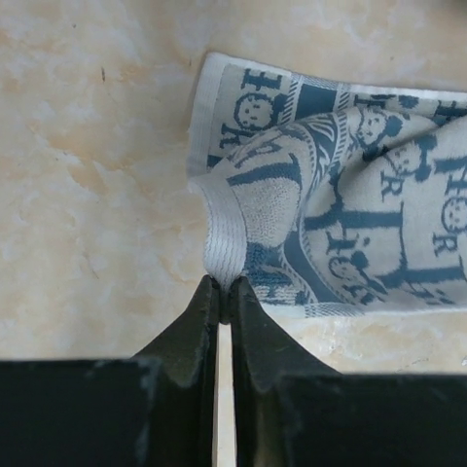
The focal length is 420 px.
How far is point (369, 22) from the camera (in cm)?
28.0
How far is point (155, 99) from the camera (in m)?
0.272
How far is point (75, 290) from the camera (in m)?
0.282
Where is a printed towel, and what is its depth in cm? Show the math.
Pixel: (404, 199)
Opposite edges: (404, 311), (419, 90)
Size in the image = √((419 - 404)² + (311 - 90)²) = 222 px
Physical size ≈ 15.3 cm
Distance = focal length × physical size / size in the image = 420 × 15.3 / 222 = 28.9 cm
